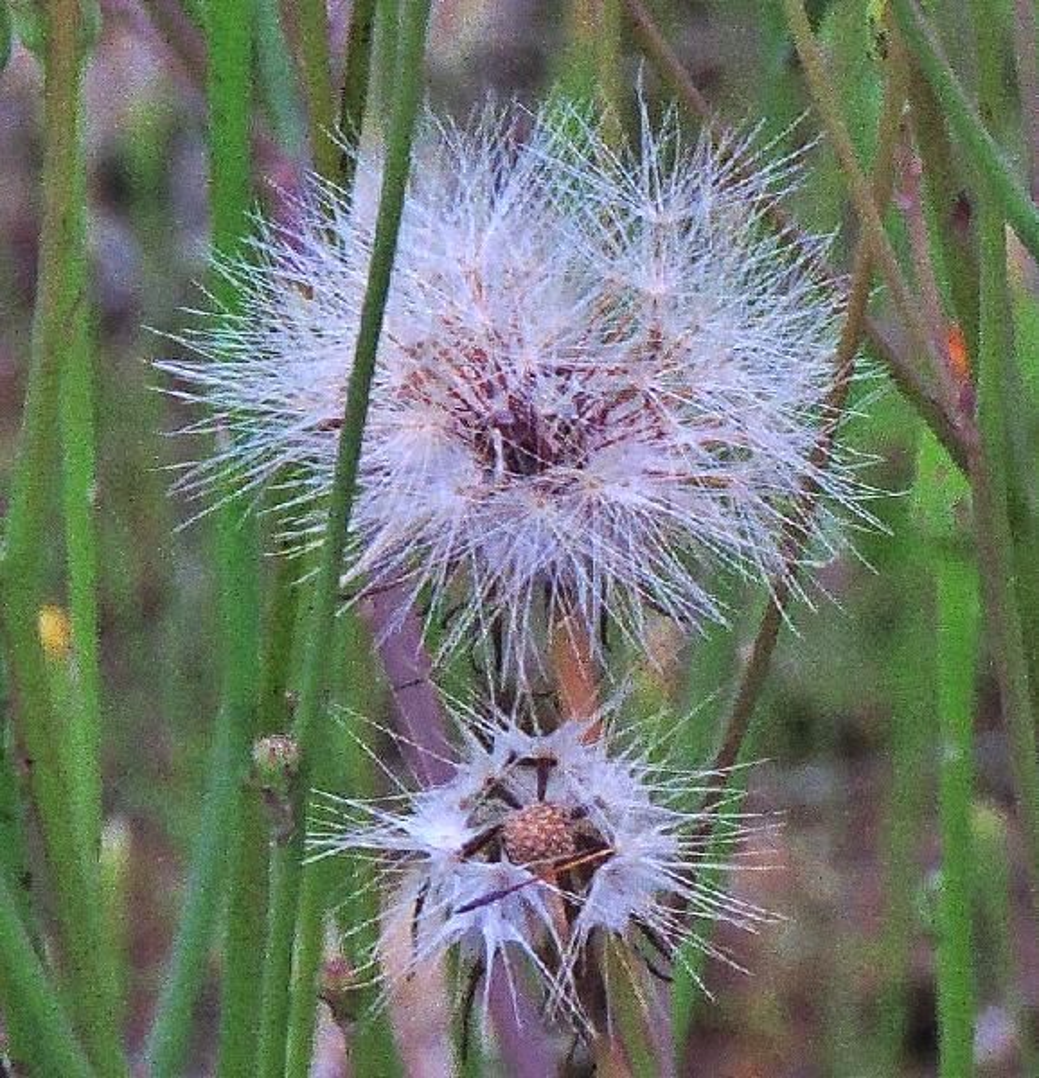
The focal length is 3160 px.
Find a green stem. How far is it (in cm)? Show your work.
Location: (81, 548)
Edge pixels: (81, 155), (92, 850)
Apparent span = √((92 − 81)² + (850 − 155)²) = 695 px
Real span ≈ 3.8 cm
Distance = focal length × real span ÷ apparent span = 3160 × 3.8 ÷ 695 = 17.3 cm
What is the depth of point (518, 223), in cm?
16.6
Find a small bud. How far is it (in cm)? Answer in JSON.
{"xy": [277, 780], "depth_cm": 14.1}
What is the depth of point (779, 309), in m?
0.166
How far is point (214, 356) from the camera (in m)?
0.165
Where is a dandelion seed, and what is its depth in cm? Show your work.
Location: (540, 378)
Edge pixels: (168, 367), (820, 388)
Apparent span = √((820 − 168)² + (388 − 367)²) = 652 px
Real span ≈ 3.4 cm
Distance = focal length × real span ÷ apparent span = 3160 × 3.4 ÷ 652 = 16.5 cm
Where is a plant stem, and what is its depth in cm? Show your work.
Location: (822, 442)
Edge pixels: (719, 793), (903, 60)
Apparent span = √((903 − 719)² + (793 − 60)²) = 756 px
Real span ≈ 3.7 cm
Distance = focal length × real span ÷ apparent span = 3160 × 3.7 ÷ 756 = 15.5 cm
